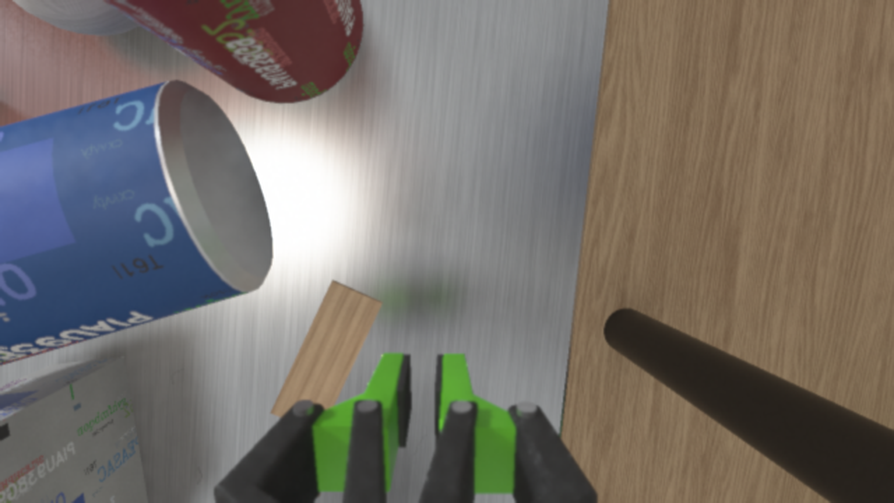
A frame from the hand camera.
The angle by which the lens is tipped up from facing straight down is 7 degrees.
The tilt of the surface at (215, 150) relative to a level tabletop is 90 degrees.
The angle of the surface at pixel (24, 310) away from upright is 53 degrees.
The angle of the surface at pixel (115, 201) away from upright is 89 degrees.
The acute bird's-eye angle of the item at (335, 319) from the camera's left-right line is 64 degrees.
